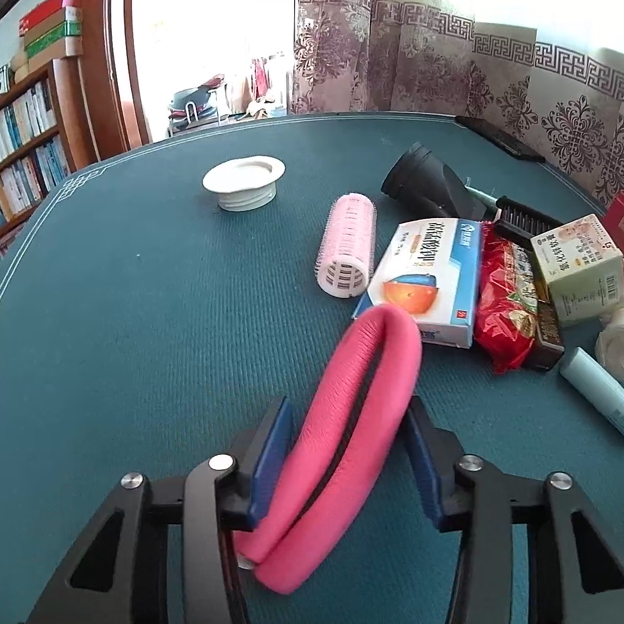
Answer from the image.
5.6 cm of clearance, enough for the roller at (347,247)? yes
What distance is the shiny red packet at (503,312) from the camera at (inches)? 5.4 in
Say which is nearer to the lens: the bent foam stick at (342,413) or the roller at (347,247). the bent foam stick
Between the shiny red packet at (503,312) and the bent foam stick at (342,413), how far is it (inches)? 3.5 in
